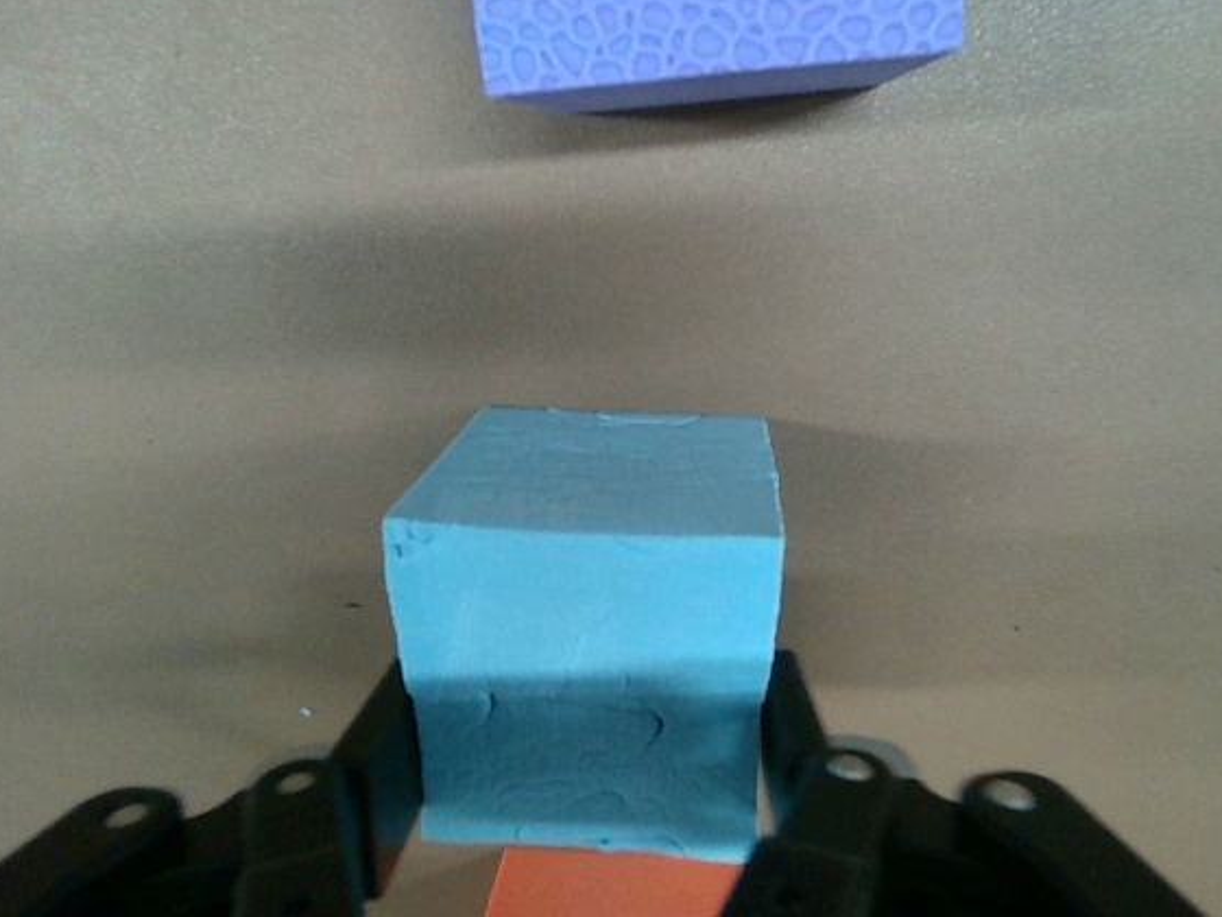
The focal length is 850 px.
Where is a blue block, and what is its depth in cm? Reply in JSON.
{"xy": [588, 562], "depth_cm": 12.7}
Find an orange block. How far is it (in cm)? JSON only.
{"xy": [544, 883], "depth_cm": 20.7}
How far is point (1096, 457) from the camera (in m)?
0.167
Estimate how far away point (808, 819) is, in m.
0.103
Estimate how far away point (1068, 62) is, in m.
0.147
